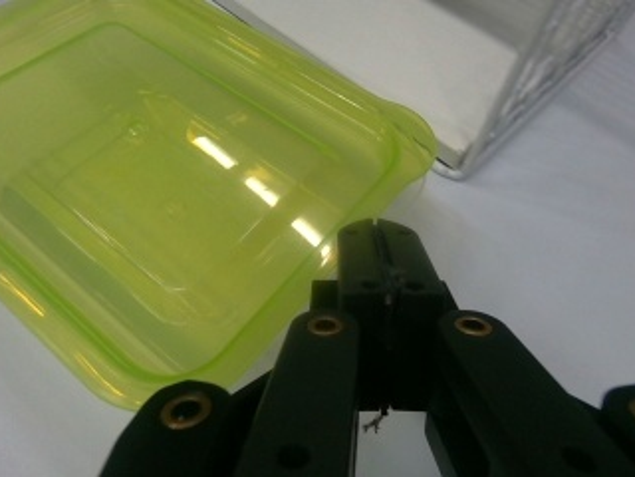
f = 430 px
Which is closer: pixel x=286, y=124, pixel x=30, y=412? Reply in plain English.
Weighing pixel x=286, y=124 against pixel x=30, y=412 for camera distance, the nearer is pixel x=30, y=412.

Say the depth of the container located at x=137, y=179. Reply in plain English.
The distance from the camera to the container located at x=137, y=179 is 178 mm.

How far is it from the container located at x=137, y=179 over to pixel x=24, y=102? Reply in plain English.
The container located at x=137, y=179 and pixel x=24, y=102 sit about 72 mm from each other.

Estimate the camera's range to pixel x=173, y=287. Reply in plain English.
Pixel x=173, y=287 is at a depth of 155 mm.

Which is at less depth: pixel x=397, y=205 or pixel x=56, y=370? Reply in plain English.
Of pixel x=397, y=205 and pixel x=56, y=370, the camera is closer to pixel x=56, y=370.

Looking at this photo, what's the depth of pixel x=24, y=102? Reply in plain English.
Relative to the camera, pixel x=24, y=102 sits at a depth of 197 mm.

